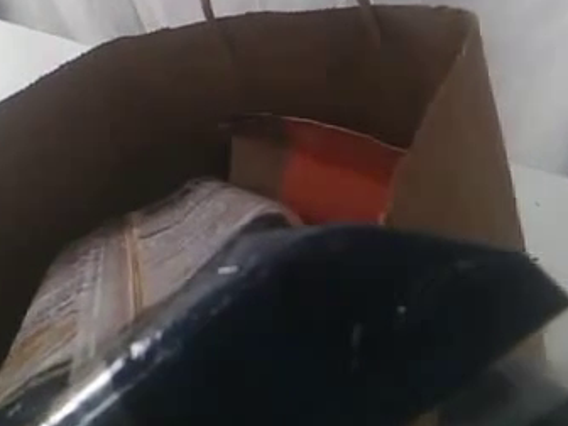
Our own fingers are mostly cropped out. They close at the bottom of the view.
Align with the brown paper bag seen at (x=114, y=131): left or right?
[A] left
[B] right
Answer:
[A] left
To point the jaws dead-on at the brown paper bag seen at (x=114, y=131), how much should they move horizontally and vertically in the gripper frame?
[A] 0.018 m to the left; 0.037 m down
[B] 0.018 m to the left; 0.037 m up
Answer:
[A] 0.018 m to the left; 0.037 m down
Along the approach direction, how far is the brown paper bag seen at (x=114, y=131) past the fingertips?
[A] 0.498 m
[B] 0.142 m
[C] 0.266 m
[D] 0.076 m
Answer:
[C] 0.266 m
